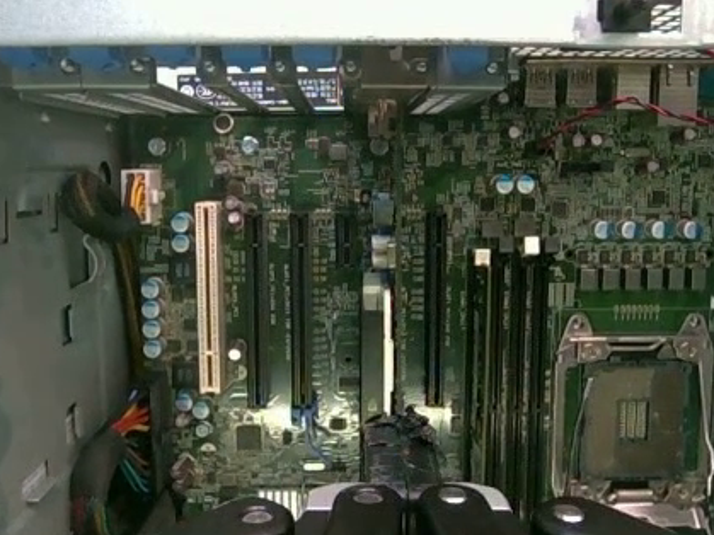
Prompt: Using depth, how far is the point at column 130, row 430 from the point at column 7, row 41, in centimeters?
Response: Roughly 18 centimeters.

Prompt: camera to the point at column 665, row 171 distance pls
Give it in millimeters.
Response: Roughly 303 millimeters.

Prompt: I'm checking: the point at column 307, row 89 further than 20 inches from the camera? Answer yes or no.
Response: No.

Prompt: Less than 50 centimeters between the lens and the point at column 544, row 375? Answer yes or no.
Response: Yes.

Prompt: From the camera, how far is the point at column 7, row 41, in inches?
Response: Roughly 6 inches.

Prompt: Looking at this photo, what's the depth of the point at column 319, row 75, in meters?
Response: Roughly 0.20 meters.

